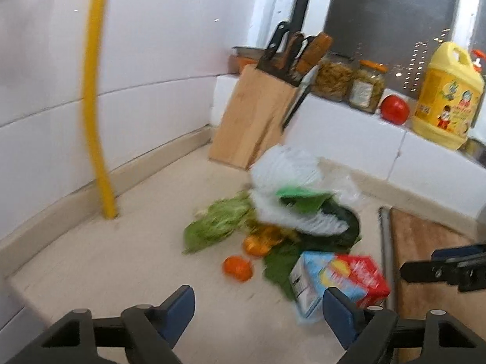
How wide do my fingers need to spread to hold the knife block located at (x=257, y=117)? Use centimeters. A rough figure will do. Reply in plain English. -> The true width of the knife block located at (x=257, y=117) is 12 centimeters.
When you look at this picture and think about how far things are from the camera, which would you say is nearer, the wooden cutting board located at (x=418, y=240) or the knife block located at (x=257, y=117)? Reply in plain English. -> Checking the wooden cutting board located at (x=418, y=240) against the knife block located at (x=257, y=117), the one with less depth is the wooden cutting board.
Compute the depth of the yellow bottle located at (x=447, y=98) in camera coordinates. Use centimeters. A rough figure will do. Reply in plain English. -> From the viewpoint of this photo, the yellow bottle located at (x=447, y=98) is 47 centimeters away.
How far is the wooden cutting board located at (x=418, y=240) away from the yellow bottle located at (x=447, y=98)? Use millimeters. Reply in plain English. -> Straight-line distance, the wooden cutting board located at (x=418, y=240) to the yellow bottle located at (x=447, y=98): 309 millimeters.
